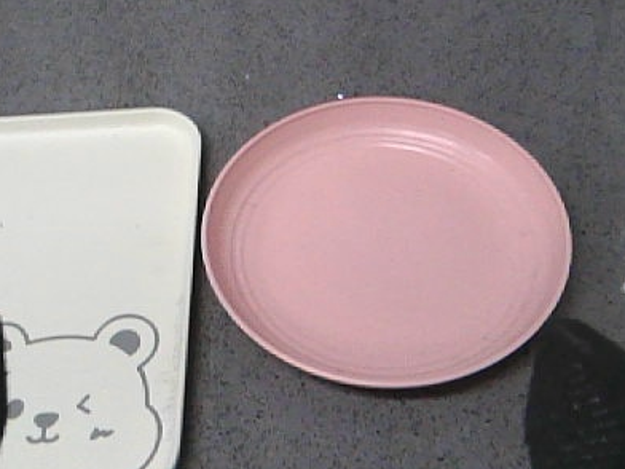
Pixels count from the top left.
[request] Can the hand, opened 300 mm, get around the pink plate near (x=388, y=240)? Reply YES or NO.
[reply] YES.
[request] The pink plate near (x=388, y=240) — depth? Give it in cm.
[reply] About 45.5 cm.
